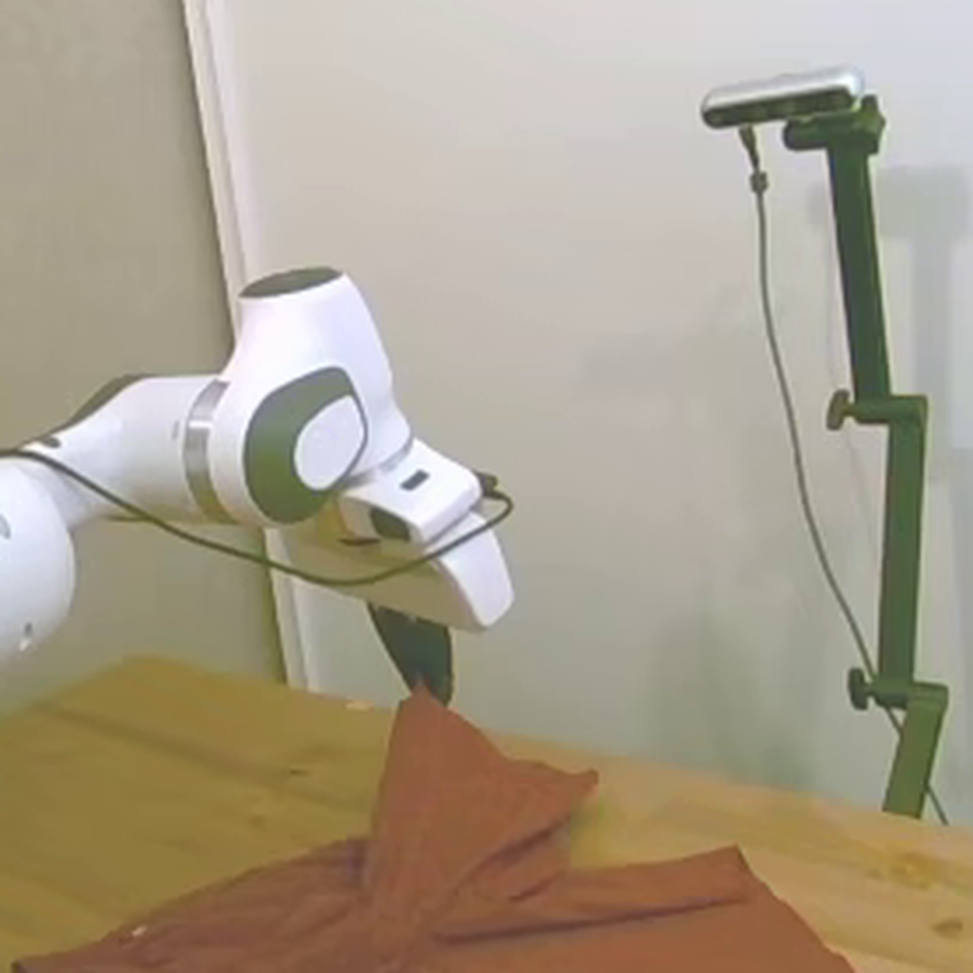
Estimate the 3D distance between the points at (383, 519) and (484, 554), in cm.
7.1
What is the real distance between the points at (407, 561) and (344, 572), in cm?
7.6
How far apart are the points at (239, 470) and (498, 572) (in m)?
0.207
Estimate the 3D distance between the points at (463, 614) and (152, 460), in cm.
23.5
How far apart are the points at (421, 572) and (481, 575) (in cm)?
4.7
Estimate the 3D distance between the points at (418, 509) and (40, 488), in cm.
29.3
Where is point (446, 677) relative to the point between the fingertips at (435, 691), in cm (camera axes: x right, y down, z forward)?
0.7, -1.3, -1.6
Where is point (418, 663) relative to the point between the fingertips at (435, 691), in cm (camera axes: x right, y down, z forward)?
-1.5, -2.4, -2.6
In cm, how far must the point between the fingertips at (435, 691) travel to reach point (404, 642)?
5.5
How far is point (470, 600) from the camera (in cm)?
90.3
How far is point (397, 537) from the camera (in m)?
0.900
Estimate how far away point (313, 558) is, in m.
1.024
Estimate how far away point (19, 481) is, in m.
0.663
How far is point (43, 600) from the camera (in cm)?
65.7
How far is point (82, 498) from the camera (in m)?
0.840
